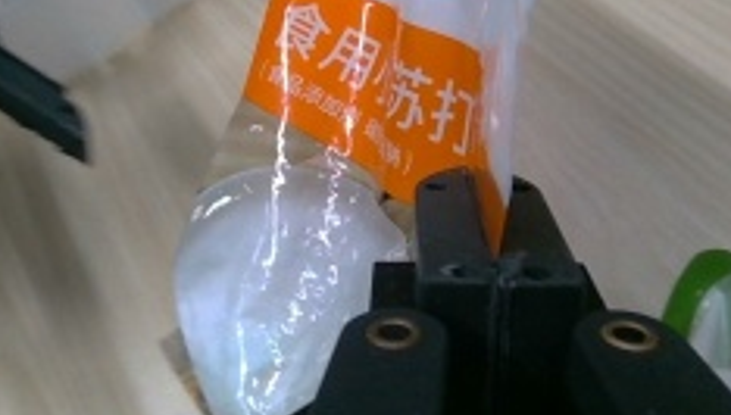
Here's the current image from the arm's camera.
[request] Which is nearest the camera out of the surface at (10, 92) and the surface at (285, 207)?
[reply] The surface at (285, 207)
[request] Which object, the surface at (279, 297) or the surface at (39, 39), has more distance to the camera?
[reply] The surface at (39, 39)
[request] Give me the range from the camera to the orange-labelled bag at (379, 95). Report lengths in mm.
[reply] Approx. 140 mm
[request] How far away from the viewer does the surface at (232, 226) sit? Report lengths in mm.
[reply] Approx. 161 mm
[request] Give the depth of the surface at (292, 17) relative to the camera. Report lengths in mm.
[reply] Approx. 153 mm
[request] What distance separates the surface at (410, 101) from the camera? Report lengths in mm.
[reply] Approx. 130 mm
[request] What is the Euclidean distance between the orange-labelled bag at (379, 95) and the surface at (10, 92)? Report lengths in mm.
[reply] Approx. 127 mm
